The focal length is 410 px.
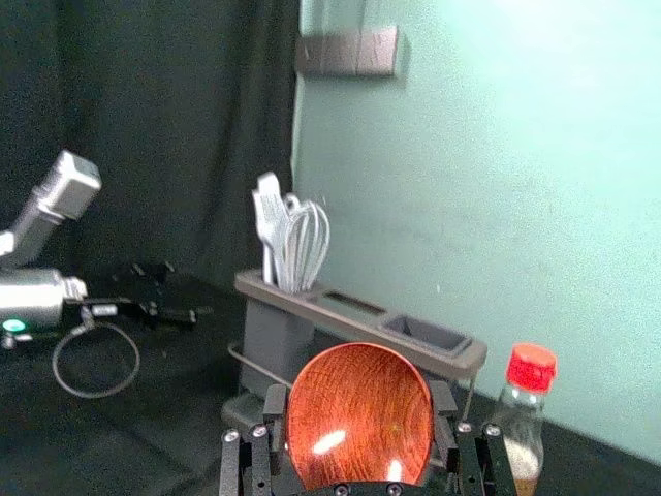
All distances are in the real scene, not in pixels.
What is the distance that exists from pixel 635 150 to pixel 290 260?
2.071 feet

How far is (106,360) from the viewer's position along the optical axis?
20.02 inches

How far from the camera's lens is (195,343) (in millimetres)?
586

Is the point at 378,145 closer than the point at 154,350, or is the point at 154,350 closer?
the point at 154,350

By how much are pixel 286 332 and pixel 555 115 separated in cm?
64.2

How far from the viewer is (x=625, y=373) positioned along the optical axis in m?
0.711

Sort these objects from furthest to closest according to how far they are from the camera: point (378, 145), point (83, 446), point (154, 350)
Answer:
point (378, 145), point (154, 350), point (83, 446)

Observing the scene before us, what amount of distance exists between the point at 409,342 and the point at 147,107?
2.475 feet

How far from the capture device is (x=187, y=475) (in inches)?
13.98

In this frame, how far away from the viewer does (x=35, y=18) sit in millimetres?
655

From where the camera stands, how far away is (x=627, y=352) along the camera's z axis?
0.706 meters

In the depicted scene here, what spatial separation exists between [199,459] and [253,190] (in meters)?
0.715

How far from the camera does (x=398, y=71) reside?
2.821 feet

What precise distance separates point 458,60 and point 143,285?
0.707 meters

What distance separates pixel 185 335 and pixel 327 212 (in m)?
0.504

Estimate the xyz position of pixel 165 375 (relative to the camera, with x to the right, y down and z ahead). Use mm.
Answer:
(-201, 155, 497)

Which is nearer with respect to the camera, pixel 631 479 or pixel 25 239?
pixel 25 239

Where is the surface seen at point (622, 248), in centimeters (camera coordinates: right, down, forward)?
(50.2, -0.1, 69.2)

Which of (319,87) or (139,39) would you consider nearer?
(139,39)

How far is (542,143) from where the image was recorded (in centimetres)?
73.6

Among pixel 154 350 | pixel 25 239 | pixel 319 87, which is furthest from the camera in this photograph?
pixel 319 87

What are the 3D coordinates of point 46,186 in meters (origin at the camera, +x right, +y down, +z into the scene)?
(-0.235, -0.052, 0.335)

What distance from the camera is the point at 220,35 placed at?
2.829 ft
